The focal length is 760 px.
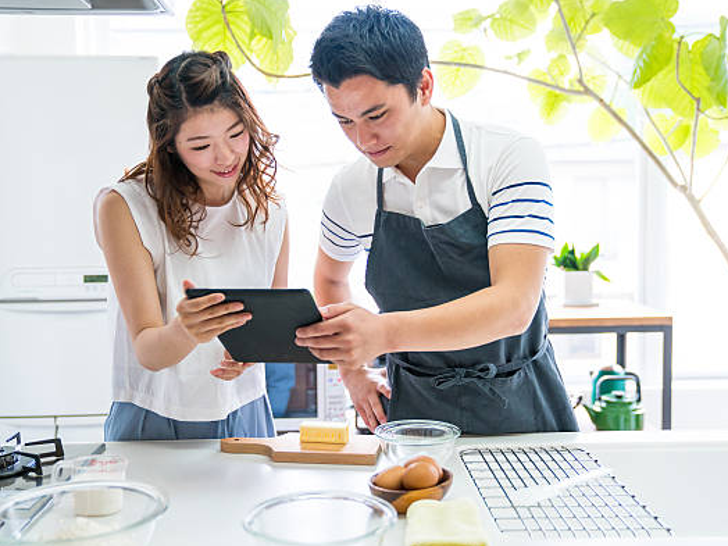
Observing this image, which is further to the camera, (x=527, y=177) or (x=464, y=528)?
(x=527, y=177)

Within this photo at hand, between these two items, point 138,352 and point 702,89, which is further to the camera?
point 702,89

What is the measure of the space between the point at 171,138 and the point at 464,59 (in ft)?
5.18

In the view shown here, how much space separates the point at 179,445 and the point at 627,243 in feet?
9.61

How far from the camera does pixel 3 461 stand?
1178 mm

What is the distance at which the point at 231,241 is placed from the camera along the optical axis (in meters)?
1.49

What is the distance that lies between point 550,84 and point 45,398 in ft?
7.05

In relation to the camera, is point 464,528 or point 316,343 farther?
point 316,343

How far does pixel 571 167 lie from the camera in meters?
3.64

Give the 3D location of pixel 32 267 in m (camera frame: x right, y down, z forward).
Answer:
(-1.20, -0.02, 2.73)

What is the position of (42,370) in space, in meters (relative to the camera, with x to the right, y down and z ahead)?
(-1.18, 0.36, 2.76)

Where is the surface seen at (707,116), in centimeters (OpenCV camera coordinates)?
(108, -49, 239)

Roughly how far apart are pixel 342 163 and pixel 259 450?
245cm

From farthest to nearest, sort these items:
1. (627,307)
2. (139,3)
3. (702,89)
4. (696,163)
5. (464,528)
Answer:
(696,163), (627,307), (702,89), (139,3), (464,528)

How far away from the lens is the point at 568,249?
3.11m

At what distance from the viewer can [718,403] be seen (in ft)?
12.0

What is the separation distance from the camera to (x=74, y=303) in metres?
2.74

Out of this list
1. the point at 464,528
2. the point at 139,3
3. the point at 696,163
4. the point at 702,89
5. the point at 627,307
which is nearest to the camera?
the point at 464,528

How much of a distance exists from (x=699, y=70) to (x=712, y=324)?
185cm

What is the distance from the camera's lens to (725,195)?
3.58m

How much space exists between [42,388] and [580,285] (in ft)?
6.83

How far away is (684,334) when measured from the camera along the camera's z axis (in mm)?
3715

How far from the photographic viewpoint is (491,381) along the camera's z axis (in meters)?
1.37
